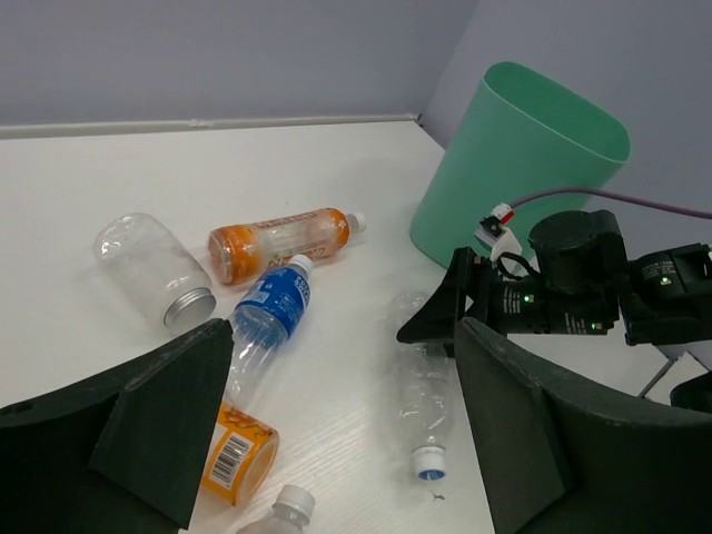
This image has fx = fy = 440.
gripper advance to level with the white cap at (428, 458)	4.2 cm
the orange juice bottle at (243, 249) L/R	Left
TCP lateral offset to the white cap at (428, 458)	Right: 7.3 cm
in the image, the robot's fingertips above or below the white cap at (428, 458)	Above
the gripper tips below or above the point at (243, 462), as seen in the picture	Above
